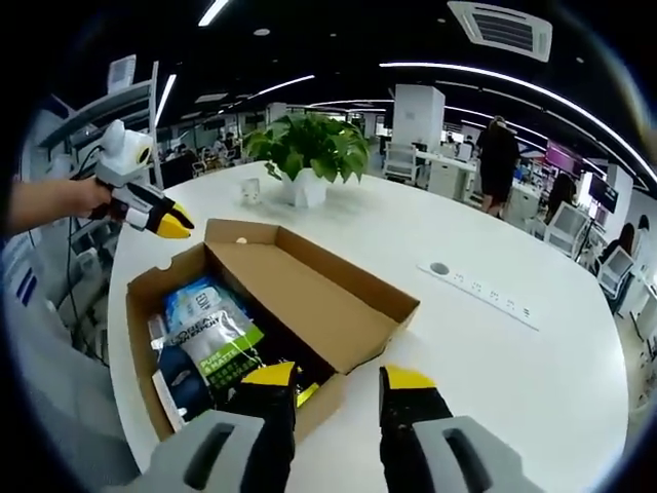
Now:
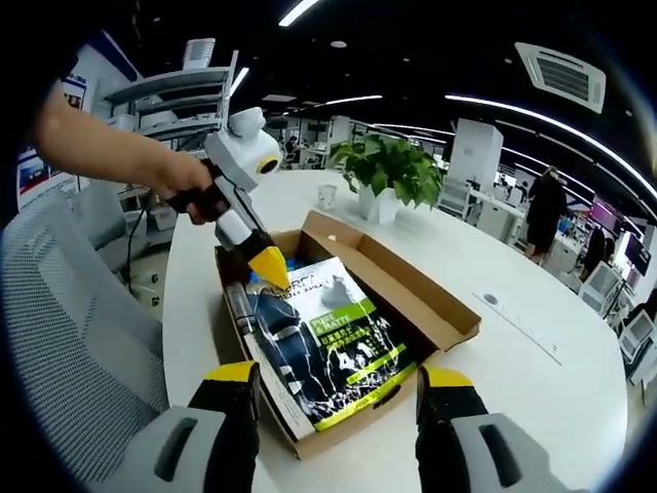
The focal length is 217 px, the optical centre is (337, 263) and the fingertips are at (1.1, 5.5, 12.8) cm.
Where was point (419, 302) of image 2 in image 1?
[345, 294]
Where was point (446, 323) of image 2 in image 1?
[377, 312]
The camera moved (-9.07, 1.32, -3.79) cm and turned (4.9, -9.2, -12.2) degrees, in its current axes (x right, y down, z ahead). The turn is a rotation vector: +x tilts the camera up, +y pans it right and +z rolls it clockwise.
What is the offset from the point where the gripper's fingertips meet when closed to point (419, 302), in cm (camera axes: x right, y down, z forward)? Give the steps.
In image 1: (345, 294)
Lens distortion: too large to triangulate
Depth ≈ 33.6 cm
Right of the camera ≈ 13.5 cm
Down from the camera ≈ 6.3 cm
Offset = (right, down, depth) - fingertips = (13.5, 6.3, 33.6) - (1.1, 5.5, 12.8) = (12.4, 0.8, 20.8) cm
Is that point where the fingertips would close? no
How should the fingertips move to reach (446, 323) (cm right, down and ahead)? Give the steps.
In image 1: (377, 312)
Lens distortion: too large to triangulate
Depth ≈ 30.3 cm
Right of the camera ≈ 17.1 cm
Down from the camera ≈ 9.3 cm
Offset = (right, down, depth) - fingertips = (17.1, 9.3, 30.3) - (1.1, 5.5, 12.8) = (16.0, 3.8, 17.5) cm
Is that point where the fingertips would close? no
